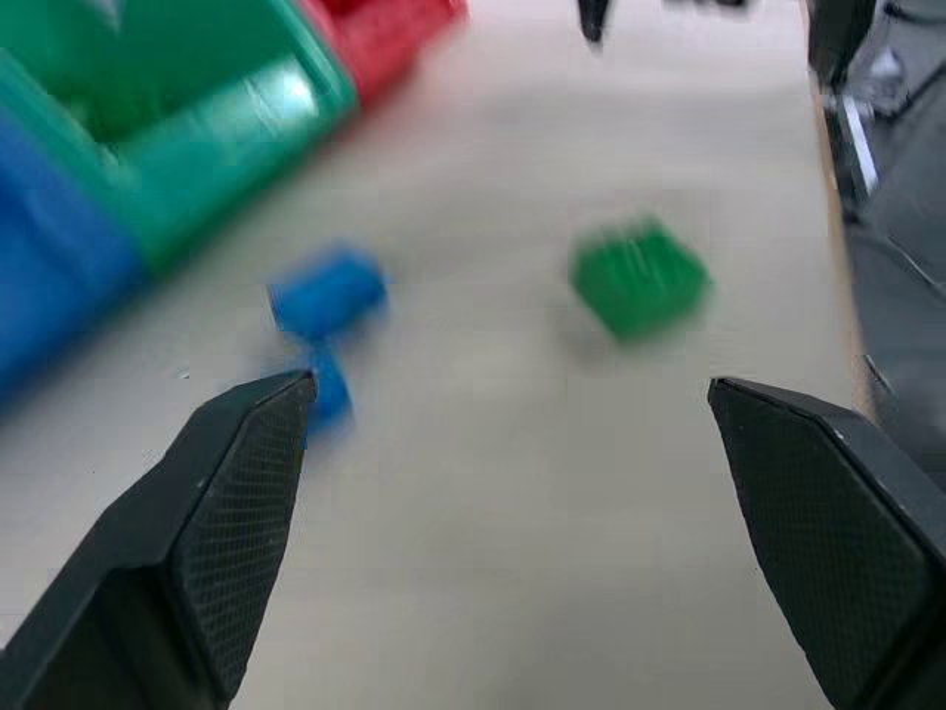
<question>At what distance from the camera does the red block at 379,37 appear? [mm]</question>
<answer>about 271 millimeters</answer>
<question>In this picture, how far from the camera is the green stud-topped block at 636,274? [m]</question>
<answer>about 0.190 meters</answer>
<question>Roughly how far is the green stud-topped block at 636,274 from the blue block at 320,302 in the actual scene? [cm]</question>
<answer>about 10.2 centimeters</answer>
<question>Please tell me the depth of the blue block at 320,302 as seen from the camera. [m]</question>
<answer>about 0.180 meters</answer>
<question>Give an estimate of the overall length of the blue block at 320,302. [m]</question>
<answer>about 0.039 meters</answer>
